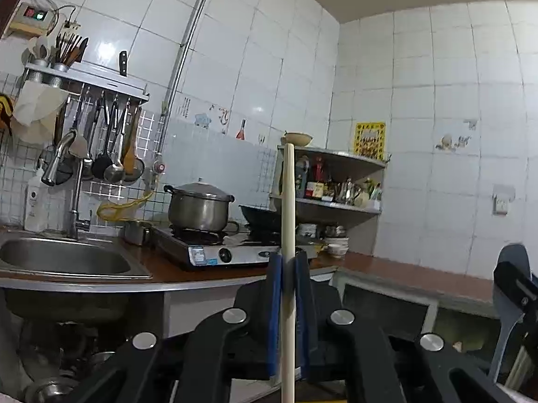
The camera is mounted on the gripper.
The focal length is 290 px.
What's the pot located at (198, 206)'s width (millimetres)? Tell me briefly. About 225 mm, judging by the image.
